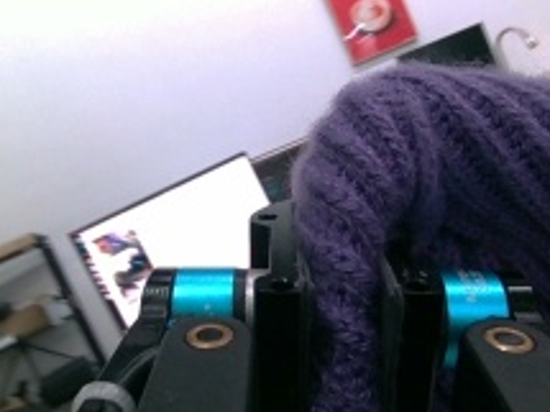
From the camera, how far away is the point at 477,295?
85mm

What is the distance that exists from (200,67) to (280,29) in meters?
0.535

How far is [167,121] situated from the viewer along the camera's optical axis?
3.091 metres

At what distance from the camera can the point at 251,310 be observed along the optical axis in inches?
3.41

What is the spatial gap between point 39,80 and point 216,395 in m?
3.195

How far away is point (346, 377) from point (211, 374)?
3.3cm

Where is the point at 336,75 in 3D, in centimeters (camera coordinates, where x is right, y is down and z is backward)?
(36.8, -78.2, -337.3)

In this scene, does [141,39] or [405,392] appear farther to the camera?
[141,39]

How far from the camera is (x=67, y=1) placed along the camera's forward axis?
9.821 ft

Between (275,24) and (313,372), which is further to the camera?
(275,24)

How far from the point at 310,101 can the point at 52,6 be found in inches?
59.24

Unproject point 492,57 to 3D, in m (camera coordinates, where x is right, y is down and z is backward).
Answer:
(1.348, -0.918, -3.475)

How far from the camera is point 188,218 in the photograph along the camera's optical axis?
173.5 cm

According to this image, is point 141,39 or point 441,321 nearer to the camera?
point 441,321

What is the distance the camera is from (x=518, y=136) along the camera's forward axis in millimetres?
117

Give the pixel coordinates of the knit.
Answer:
(548, 213)

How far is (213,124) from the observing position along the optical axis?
316.1cm

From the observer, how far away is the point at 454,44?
11.242 ft
